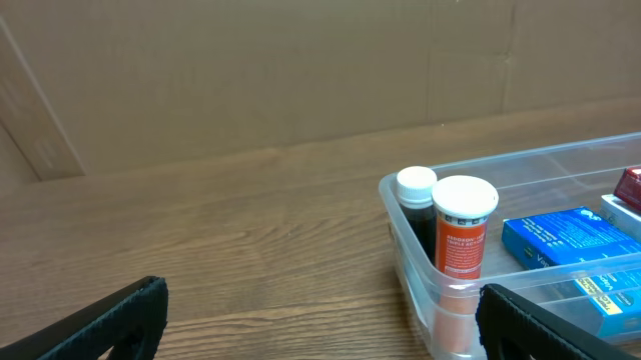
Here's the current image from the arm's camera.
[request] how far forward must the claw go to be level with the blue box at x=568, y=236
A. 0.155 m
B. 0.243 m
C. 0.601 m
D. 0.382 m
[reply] A. 0.155 m
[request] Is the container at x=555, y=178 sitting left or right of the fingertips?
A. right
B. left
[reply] A. right
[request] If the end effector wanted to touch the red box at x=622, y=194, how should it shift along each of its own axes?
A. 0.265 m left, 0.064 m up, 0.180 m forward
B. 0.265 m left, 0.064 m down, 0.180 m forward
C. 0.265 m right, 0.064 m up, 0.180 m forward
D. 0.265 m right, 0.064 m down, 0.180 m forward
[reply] D. 0.265 m right, 0.064 m down, 0.180 m forward
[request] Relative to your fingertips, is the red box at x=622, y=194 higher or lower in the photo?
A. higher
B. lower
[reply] A. higher
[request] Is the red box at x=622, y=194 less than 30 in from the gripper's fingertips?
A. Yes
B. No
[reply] A. Yes
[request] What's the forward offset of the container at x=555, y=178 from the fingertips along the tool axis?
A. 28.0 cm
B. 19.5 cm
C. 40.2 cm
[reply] B. 19.5 cm
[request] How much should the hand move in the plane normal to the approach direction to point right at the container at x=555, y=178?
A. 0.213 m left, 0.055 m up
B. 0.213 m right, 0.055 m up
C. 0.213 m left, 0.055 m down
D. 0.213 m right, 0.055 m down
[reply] D. 0.213 m right, 0.055 m down
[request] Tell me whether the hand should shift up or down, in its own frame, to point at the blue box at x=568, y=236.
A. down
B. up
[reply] A. down
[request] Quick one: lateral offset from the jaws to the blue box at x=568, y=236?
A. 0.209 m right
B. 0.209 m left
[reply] A. 0.209 m right
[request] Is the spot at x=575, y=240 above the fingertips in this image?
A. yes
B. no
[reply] A. yes
